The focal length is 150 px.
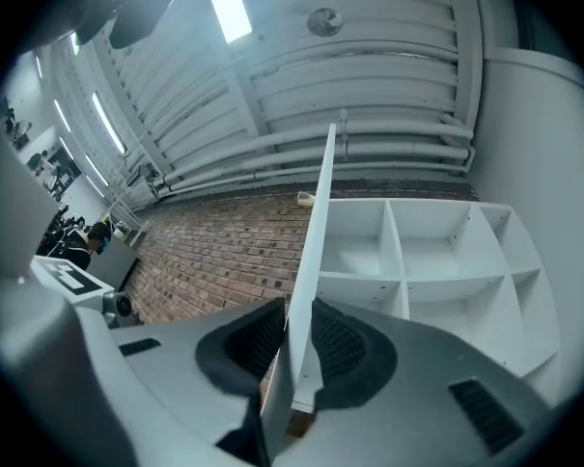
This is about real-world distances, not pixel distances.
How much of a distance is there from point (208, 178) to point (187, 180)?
409mm

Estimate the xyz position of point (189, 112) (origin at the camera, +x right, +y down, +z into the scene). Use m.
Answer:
(-1.182, -1.368, 1.167)

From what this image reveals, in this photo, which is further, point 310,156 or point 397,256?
point 310,156

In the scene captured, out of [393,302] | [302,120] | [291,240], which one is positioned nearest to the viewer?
[393,302]

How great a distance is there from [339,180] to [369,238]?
2.200 ft

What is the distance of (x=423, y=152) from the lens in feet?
2.28

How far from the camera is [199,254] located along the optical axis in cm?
102.6

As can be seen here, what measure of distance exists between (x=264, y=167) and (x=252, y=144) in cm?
25.0

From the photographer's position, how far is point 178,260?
105.5 cm

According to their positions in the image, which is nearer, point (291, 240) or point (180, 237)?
point (291, 240)

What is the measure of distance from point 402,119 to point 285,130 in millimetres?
1061

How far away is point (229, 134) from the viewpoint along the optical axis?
52.97 inches

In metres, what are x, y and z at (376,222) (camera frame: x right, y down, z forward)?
(0.366, -0.047, 0.571)

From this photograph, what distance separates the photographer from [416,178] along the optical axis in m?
0.91

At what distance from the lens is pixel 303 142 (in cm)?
103.4

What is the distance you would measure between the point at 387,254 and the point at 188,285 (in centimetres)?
116.3

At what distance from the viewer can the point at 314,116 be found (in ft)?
3.46

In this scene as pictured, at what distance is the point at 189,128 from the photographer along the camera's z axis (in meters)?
1.34

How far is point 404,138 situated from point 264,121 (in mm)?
1212

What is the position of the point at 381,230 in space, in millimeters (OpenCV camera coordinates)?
(371, -13, 543)

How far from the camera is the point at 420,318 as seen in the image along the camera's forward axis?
1.255ft

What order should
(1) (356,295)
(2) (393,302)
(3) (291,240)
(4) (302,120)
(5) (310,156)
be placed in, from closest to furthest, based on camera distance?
(2) (393,302), (1) (356,295), (3) (291,240), (5) (310,156), (4) (302,120)

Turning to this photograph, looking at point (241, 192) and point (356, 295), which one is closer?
point (356, 295)
